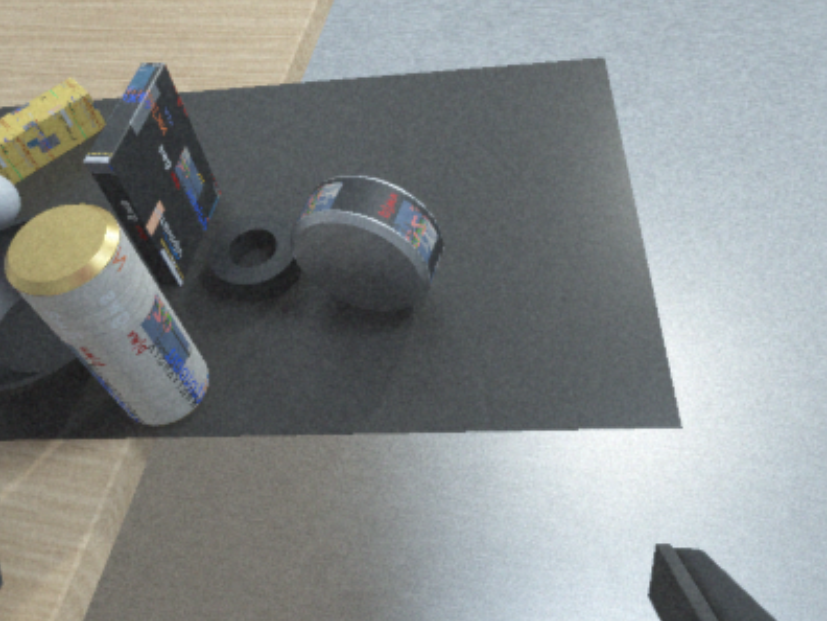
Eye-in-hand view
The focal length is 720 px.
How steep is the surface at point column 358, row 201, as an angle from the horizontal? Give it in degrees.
4°
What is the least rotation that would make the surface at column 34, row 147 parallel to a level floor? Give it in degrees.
90°
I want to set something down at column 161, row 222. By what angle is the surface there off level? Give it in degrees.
90°
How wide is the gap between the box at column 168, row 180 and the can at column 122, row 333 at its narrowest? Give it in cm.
5 cm
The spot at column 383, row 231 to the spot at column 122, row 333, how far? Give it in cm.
14 cm
